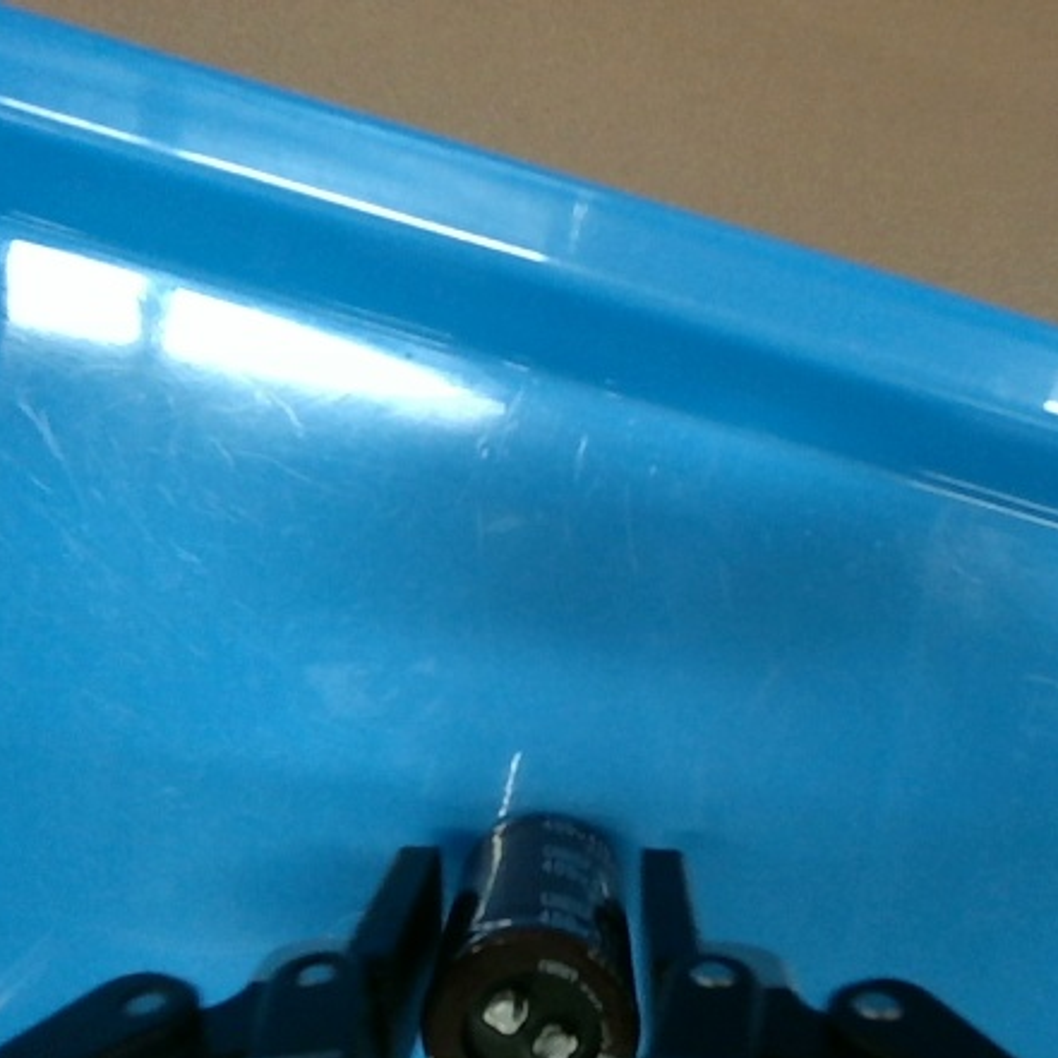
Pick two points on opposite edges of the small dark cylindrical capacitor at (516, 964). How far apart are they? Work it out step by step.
Actual size ≈ 2.8 cm
Opposite edges: (447, 943), (637, 1002)
Size in pixels = √((637 − 447)² + (1002 − 943)²) = 199 px
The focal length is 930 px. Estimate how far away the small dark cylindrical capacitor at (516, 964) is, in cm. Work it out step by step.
Depth = focal length × actual size ÷ size in pixels = 930 × 2.8 ÷ 199 = 13.1 cm
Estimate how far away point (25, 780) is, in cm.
16.2
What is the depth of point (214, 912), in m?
0.167
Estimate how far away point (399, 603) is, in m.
0.160
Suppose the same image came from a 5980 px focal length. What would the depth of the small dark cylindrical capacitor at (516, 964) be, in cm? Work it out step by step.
Depth = focal length × actual size ÷ size in pixels = 5980 × 2.8 ÷ 199 = 84.1 cm
